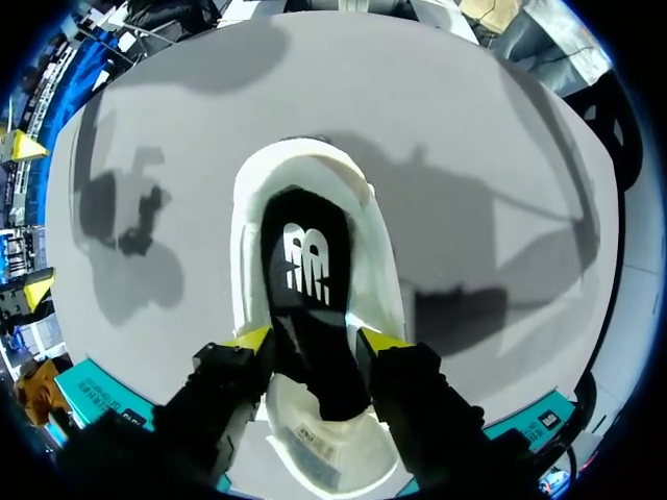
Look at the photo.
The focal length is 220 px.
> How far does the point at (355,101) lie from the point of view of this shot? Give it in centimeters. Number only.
17.3
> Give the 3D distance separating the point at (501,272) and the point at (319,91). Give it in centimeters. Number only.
26.8
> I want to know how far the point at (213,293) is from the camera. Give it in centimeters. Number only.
19.8
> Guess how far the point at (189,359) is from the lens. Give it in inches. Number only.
8.3
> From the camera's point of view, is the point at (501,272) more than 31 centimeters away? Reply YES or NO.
NO
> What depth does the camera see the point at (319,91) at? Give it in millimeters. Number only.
173
